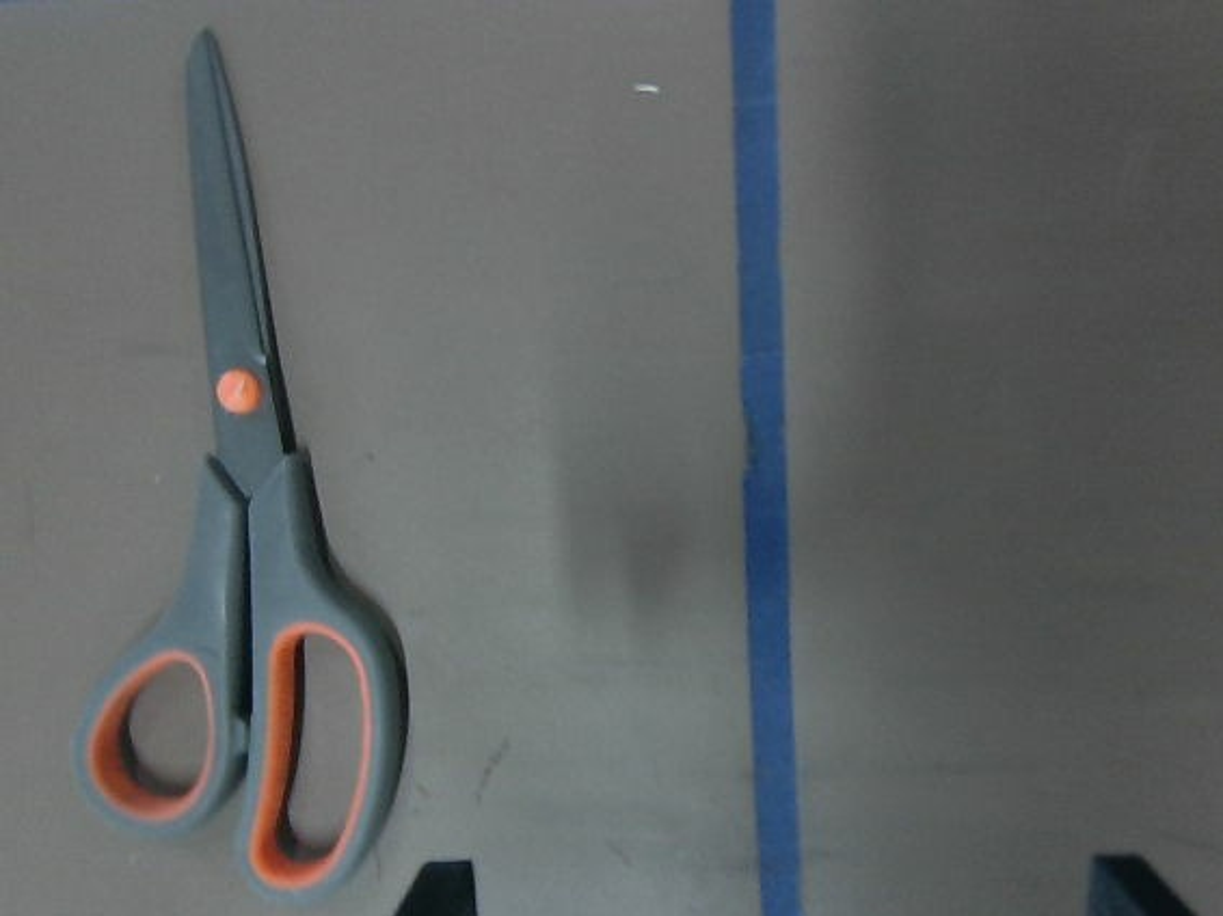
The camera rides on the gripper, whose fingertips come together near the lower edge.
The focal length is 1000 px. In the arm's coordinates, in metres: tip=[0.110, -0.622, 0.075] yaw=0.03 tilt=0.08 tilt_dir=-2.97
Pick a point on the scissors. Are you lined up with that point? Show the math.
Scissors: pixel (262, 588)
Where the gripper would land: (775, 722)
Error right in the picture ≈ -0.124 m
Error up in the picture ≈ 0.033 m
Picture right, in the arm's axes = (cos(yaw), sin(yaw)) = (cos(0.03), sin(0.03)) = (1.000, 0.030)
Picture up, in the arm's axes = (-sin(yaw), cos(yaw)) = (-0.030, 1.000)
Move = error right × picture right + error up × picture up = -0.124 × (1.000, 0.030) + 0.033 × (-0.030, 1.000) = (-0.125, 0.029) m
Target = tip + move = (0.110, -0.622) + (-0.125, 0.029) = (-0.015, -0.593) m
Length of the move = √((-0.125)² + 0.029²) = 0.128 m
Lined up (within 0.02 m)? 0.128 ≥ 0.02, so no
